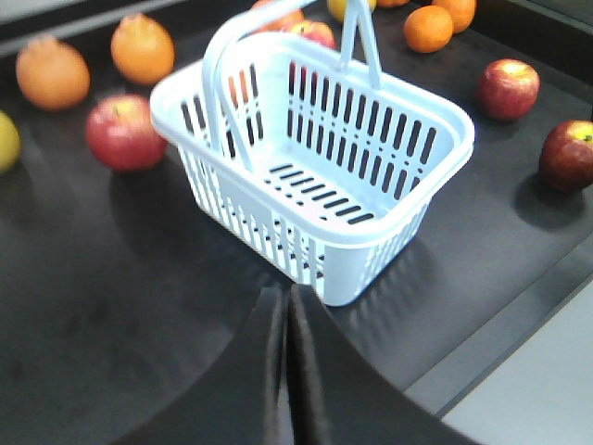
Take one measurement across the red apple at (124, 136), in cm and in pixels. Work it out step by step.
True size ≈ 9.6 cm
Edges: (107, 98), (139, 170)
Size in pixels = sqrt((139 - 107)^2 + (170 - 98)^2) = 79 px
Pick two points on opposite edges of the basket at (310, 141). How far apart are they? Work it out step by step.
True size ≈ 22.9 cm
Edges: (221, 223), (384, 74)
Size in pixels = sqrt((384 - 221)^2 + (223 - 74)^2) = 221 px
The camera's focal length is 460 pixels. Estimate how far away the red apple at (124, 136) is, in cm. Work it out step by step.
Distance = focal length * true size / size in pixels = 460 * 9.6 / 79 = 55.9 cm
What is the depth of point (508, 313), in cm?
37.5
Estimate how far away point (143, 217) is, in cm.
53.6
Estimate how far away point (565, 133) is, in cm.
50.9
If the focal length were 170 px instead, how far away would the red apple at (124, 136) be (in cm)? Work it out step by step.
Distance = focal length * true size / size in pixels = 170 * 9.6 / 79 = 20.7 cm
